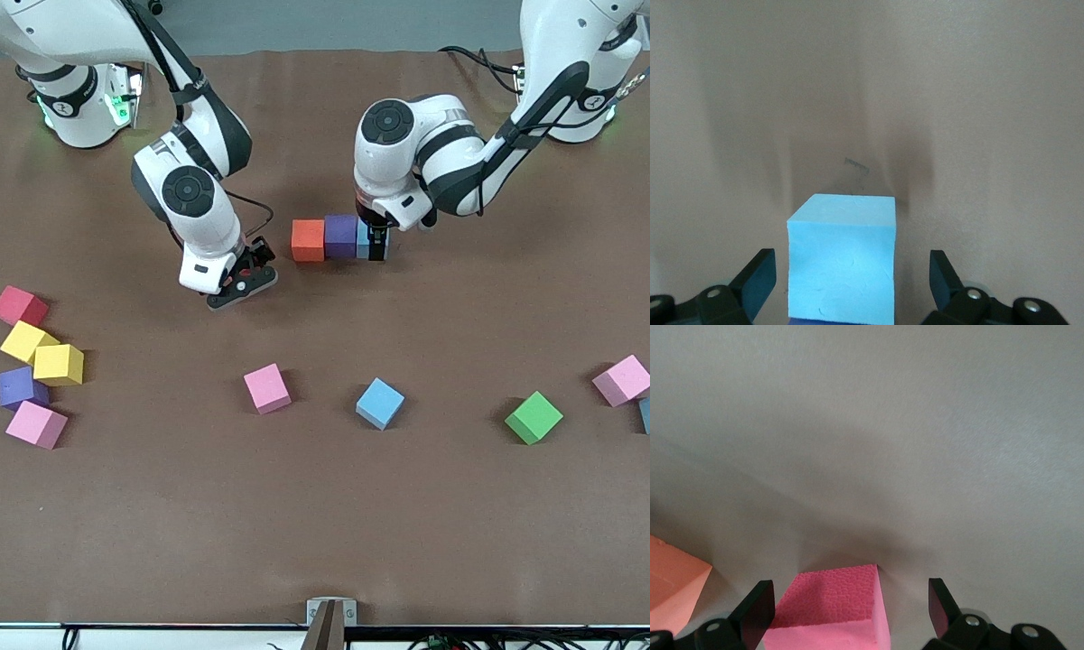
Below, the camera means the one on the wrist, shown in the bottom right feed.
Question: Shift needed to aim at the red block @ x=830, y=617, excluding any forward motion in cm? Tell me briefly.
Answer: The move is 0.9 cm to the left and 0.4 cm down.

